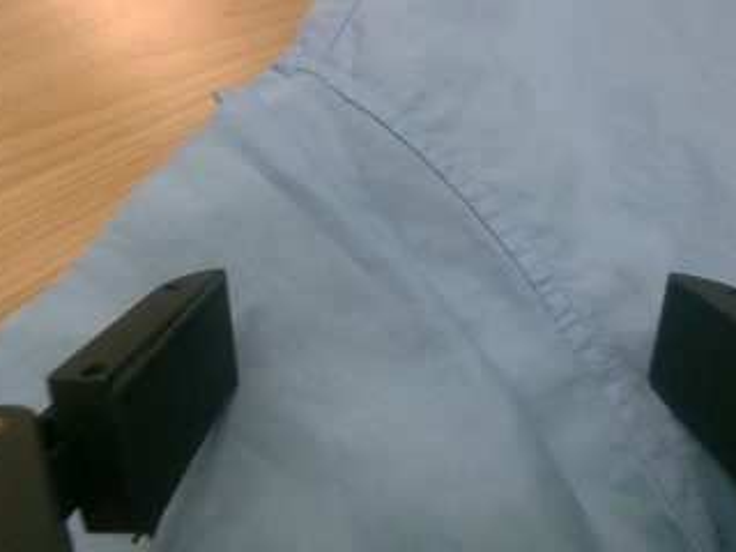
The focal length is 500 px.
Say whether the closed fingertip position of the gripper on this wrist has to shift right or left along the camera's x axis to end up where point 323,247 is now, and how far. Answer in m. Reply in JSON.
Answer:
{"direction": "left", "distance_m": 0.025}

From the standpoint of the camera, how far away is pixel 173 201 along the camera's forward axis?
0.115 m

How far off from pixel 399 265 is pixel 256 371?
0.034 meters

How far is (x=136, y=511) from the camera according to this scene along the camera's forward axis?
0.063 metres

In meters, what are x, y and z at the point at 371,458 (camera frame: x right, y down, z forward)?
(0.001, 0.031, 0.084)

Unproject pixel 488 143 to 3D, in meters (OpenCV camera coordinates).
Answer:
(0.028, -0.031, 0.115)

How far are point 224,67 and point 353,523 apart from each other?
4.92 inches

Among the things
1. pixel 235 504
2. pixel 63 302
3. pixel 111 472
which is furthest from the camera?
pixel 63 302

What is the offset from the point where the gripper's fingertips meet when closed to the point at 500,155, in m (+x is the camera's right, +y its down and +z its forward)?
(0.014, -0.035, 0.000)

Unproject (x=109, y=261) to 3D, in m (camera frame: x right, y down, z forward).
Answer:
(-0.055, -0.003, 0.109)

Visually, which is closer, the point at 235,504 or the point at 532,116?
the point at 235,504

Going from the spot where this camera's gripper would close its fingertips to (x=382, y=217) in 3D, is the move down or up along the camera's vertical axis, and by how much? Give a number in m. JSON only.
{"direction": "up", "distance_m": 0.020}

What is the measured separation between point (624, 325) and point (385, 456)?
51 millimetres

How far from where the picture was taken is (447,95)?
0.419ft

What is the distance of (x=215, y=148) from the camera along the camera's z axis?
0.126 m

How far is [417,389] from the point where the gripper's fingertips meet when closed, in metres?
0.028

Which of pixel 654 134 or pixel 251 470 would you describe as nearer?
pixel 251 470

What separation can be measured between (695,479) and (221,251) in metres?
0.096

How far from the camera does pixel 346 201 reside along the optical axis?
0.351 ft

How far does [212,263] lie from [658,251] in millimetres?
92

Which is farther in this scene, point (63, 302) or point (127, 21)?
point (127, 21)

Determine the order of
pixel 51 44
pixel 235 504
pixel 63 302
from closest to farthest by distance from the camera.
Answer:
1. pixel 235 504
2. pixel 63 302
3. pixel 51 44

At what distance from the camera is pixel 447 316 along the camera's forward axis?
9.5cm

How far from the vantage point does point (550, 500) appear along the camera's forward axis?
0.260ft

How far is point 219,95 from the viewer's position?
0.139m

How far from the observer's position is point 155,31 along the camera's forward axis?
15.4 centimetres

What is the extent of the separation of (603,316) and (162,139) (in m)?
0.116
